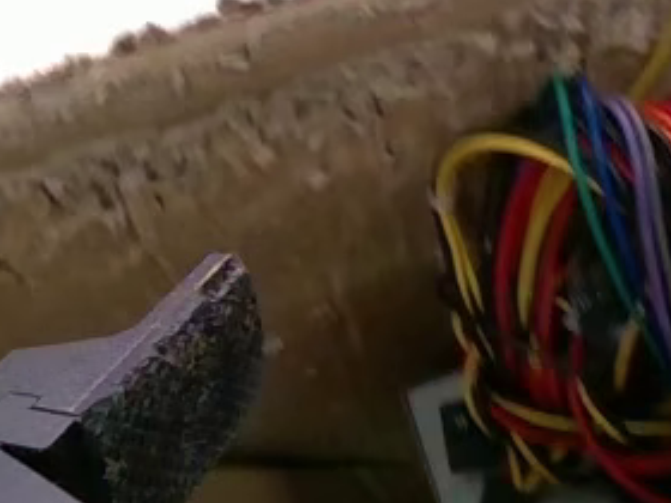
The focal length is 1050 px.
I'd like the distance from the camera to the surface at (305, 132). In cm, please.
19.3 cm.
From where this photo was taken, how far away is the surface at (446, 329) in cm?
27.1 cm.
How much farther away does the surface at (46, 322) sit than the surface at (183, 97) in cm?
3.8 cm.
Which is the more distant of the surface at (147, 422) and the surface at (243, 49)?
The surface at (243, 49).
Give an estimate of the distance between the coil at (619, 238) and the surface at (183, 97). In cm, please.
7.8 cm.
